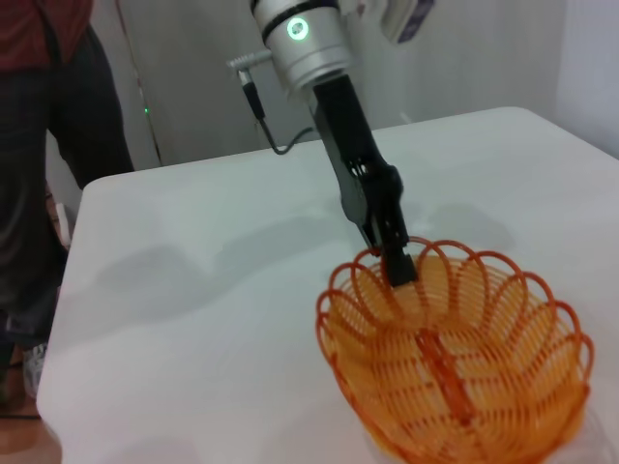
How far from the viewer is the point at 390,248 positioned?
399mm

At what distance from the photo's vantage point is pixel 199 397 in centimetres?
40.8

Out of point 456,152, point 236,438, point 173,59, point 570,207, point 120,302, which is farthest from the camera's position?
point 173,59

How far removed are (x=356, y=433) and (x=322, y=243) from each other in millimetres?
227

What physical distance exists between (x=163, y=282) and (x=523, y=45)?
67.8 centimetres

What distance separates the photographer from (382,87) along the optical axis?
64.73 inches

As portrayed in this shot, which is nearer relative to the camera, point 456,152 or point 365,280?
point 365,280

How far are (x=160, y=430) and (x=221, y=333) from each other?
0.096 metres

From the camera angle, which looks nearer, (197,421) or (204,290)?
(197,421)

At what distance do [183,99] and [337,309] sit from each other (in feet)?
4.995

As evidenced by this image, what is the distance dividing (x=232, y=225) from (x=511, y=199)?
29.3 centimetres

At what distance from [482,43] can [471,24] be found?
0.168 ft

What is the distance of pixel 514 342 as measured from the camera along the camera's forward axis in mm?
395

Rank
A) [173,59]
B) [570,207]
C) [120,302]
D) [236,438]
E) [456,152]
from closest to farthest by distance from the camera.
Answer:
[236,438] < [120,302] < [570,207] < [456,152] < [173,59]

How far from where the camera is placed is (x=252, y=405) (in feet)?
1.311

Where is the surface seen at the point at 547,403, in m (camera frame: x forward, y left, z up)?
(0.352, -0.138, -0.101)

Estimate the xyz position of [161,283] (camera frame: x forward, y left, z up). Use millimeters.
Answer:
(527, 139, -45)

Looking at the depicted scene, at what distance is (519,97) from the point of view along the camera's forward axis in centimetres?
94.1

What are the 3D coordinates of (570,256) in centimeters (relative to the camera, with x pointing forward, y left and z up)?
(52.5, -22.6, -2.1)

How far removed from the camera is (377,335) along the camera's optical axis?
41.5 centimetres

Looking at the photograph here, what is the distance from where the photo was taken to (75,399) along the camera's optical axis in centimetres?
41.4

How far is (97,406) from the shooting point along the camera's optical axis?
0.408 m
